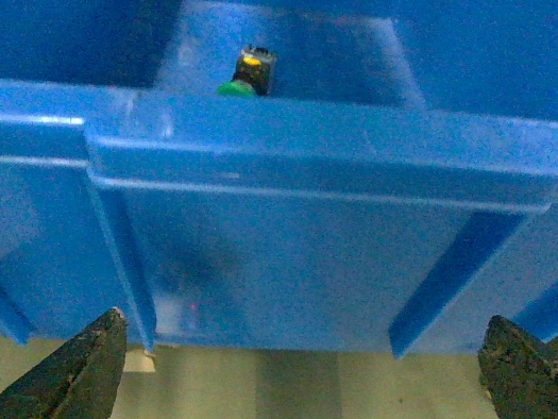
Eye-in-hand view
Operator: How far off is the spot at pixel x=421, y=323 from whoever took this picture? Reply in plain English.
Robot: In this image, the depth of the spot at pixel x=421, y=323 is roughly 189 millimetres.
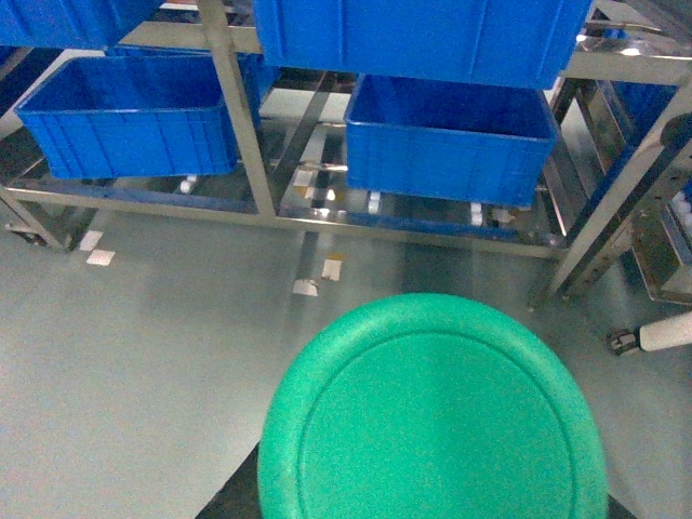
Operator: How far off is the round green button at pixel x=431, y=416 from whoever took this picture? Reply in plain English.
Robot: In this image, the depth of the round green button at pixel x=431, y=416 is roughly 72 millimetres.
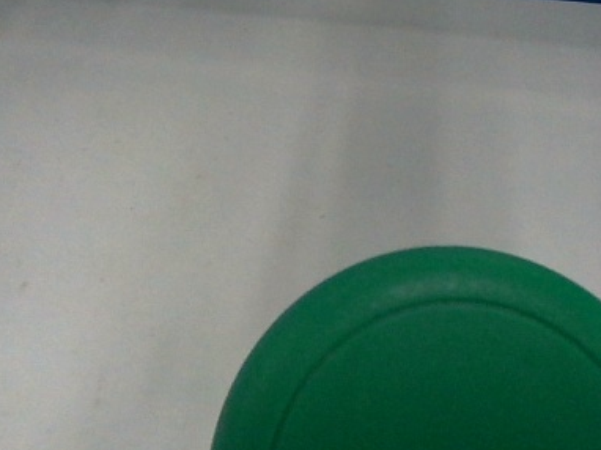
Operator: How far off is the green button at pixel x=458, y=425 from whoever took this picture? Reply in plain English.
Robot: In this image, the depth of the green button at pixel x=458, y=425 is roughly 66 millimetres.
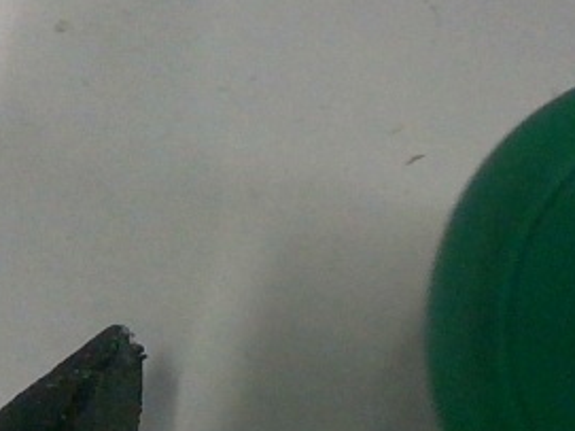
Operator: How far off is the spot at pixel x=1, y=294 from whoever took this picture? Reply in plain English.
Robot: In this image, the depth of the spot at pixel x=1, y=294 is roughly 134 millimetres.
